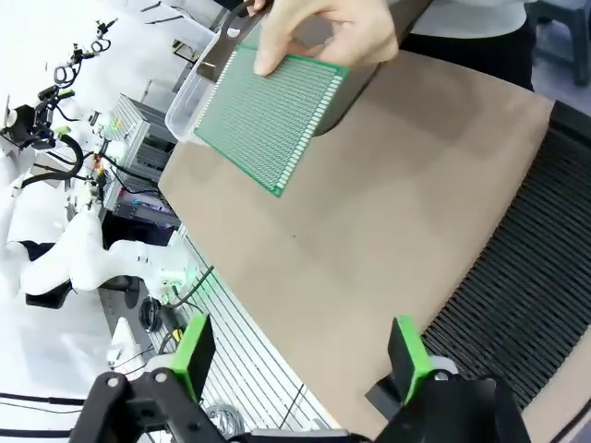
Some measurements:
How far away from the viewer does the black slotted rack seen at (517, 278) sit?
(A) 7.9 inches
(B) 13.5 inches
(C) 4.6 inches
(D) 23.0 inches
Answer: B
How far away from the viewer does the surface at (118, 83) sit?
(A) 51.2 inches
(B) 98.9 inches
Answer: B
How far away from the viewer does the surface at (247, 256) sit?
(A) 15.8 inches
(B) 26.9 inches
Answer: B
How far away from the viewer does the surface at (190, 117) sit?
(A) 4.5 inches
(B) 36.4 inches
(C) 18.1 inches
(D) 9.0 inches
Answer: B
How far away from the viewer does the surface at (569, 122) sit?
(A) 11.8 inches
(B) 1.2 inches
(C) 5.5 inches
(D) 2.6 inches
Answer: A
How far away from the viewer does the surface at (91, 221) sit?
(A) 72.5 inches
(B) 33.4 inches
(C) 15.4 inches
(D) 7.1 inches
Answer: B
